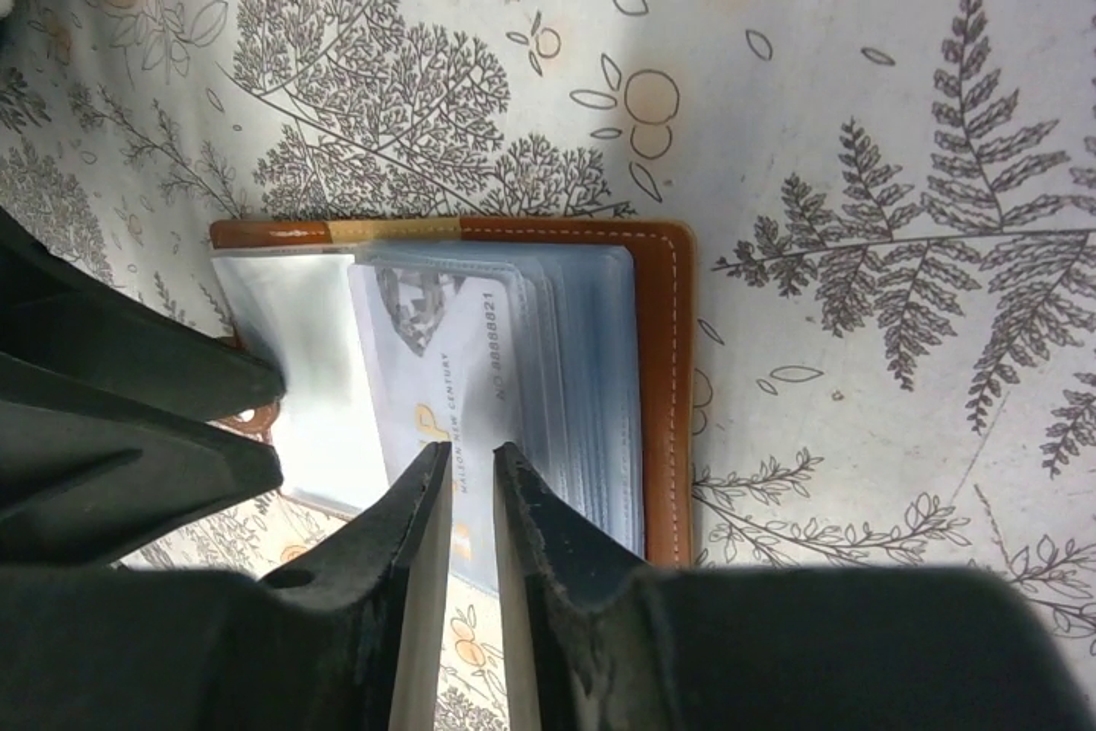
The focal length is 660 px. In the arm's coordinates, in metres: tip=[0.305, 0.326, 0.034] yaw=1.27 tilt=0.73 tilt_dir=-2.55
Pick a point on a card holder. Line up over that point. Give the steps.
Card holder: pixel (659, 242)
Going straight down, the gripper lands at: (492, 438)
Offset right in the image: about 0.029 m
Offset up in the image: about 0.047 m
Image right, in the arm's axes = (cos(yaw), sin(yaw)) = (cos(1.27), sin(1.27)) = (0.296, 0.955)
Image up, in the arm's axes = (-sin(yaw), cos(yaw)) = (-0.955, 0.296)
Move = offset right * image right + offset up * image up = 0.029 * (0.296, 0.955) + 0.047 * (-0.955, 0.296) = (-0.036, 0.042) m
New position = tip + move = (0.305, 0.326) + (-0.036, 0.042) = (0.269, 0.368) m
Length of the move = sqrt((-0.036)^2 + 0.042^2) = 0.055 m
Lined up to begin with (within 0.02 m)? 0.055 >= 0.02, so no
